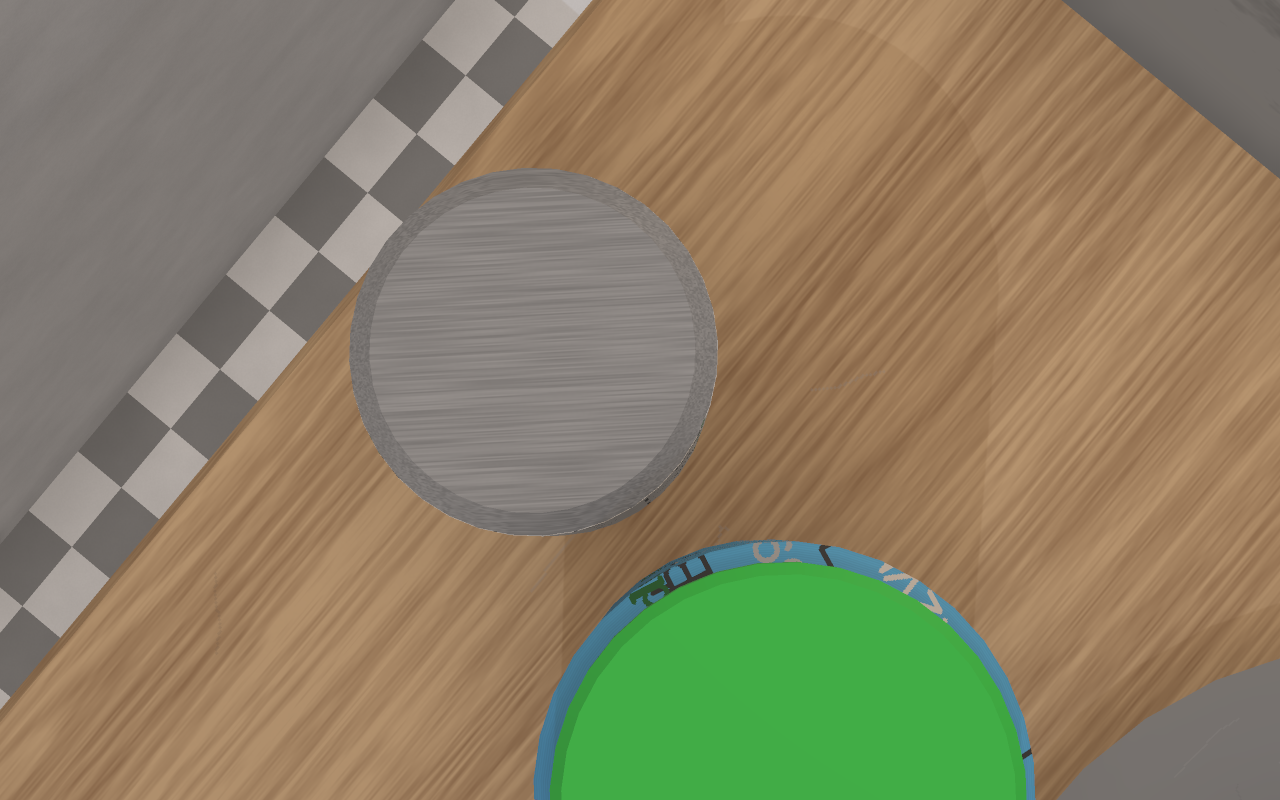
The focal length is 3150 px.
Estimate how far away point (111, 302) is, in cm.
128.5
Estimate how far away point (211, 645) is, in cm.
68.0
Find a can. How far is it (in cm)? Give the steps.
Position in the image: (534, 353)
Opposite edges: (349, 352), (717, 352)
Size in pixels = 717 - 349 = 368 px
Real size: about 6.6 cm
Depth = focal length * real size / size in pixels = 3150 * 6.6 / 368 = 56.5 cm
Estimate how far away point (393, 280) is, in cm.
56.1
